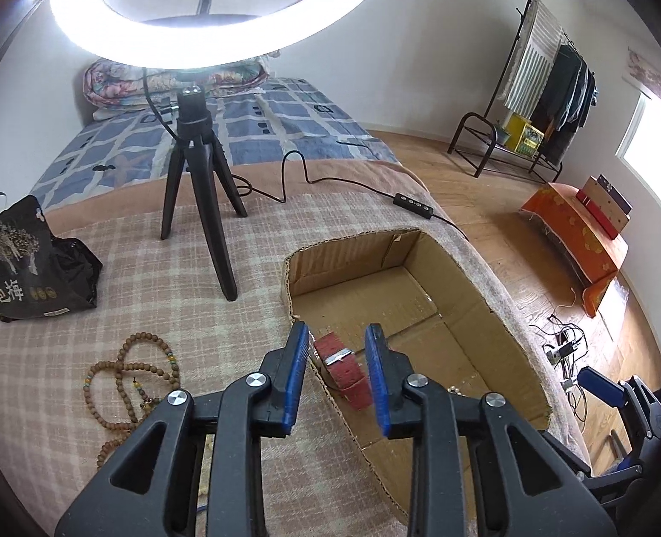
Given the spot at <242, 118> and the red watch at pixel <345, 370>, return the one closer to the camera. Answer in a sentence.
Looking at the spot at <242, 118> and the red watch at pixel <345, 370>, the camera sits closer to the red watch at pixel <345, 370>.
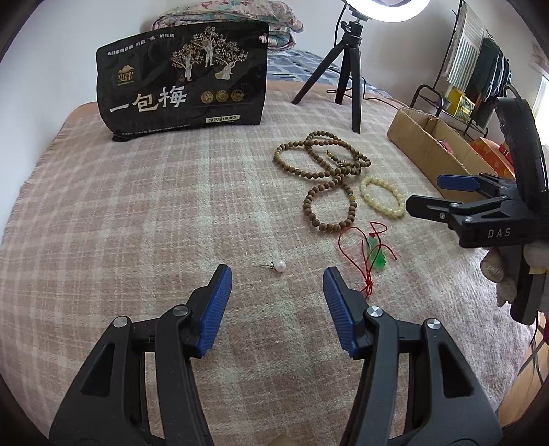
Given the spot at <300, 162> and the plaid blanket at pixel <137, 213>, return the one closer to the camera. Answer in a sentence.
Looking at the spot at <300, 162> and the plaid blanket at pixel <137, 213>, the camera sits closer to the plaid blanket at pixel <137, 213>.
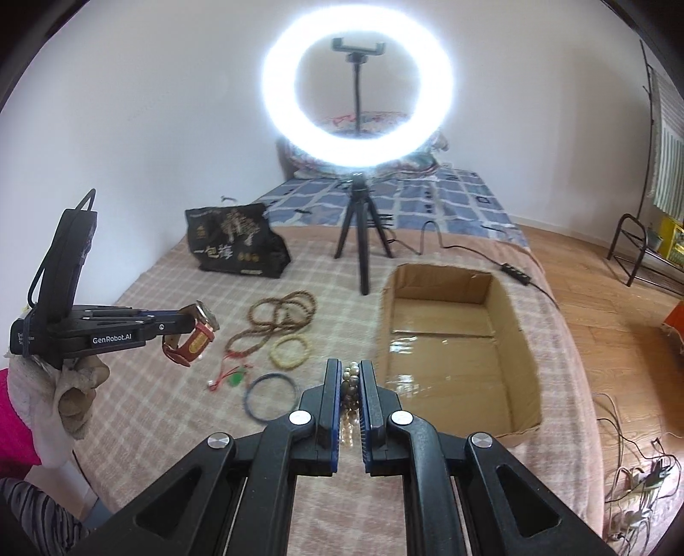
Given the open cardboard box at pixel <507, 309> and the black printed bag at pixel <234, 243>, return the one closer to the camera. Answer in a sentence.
Looking at the open cardboard box at pixel <507, 309> and the black printed bag at pixel <234, 243>, the camera sits closer to the open cardboard box.
